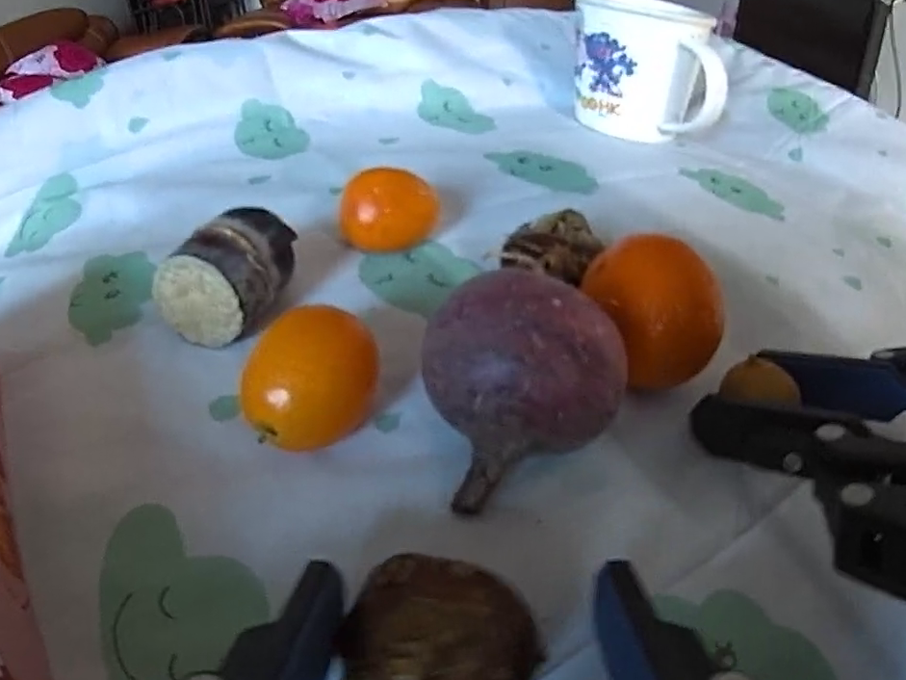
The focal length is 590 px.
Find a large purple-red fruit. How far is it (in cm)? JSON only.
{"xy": [524, 365], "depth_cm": 12.7}
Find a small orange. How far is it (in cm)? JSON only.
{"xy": [310, 374], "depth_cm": 14.1}
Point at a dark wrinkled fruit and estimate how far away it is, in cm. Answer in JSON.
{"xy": [438, 648], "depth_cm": 9.8}
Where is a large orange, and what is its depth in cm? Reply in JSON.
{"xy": [653, 282], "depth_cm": 15.5}
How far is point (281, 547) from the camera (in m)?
0.137
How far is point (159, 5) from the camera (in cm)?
264.5
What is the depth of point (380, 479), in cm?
15.3
